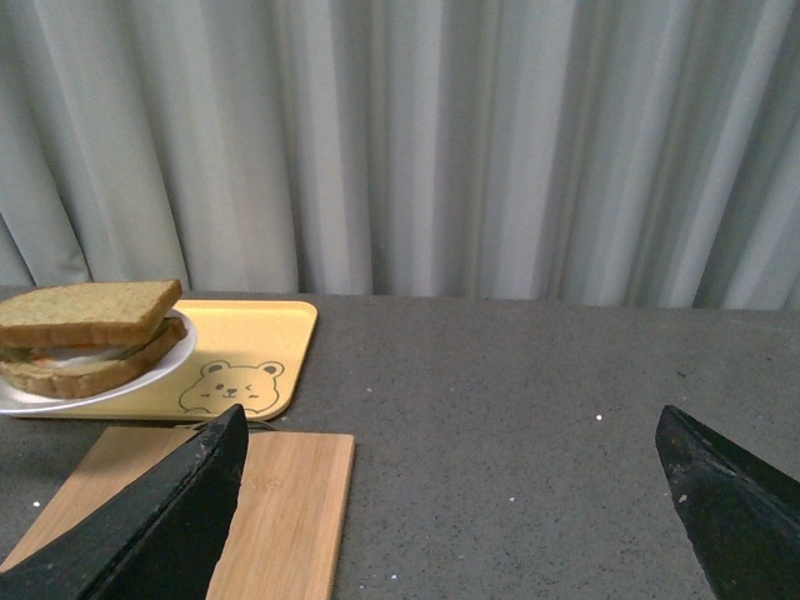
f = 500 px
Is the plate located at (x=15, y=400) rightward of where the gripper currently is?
Nope.
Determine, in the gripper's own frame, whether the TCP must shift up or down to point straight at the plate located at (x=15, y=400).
In the gripper frame, pointing straight at the plate located at (x=15, y=400) requires the gripper to move down.
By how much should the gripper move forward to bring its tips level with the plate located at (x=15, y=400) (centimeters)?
The along-axis distance from the fingertips to the plate located at (x=15, y=400) works out to 22.6 cm.
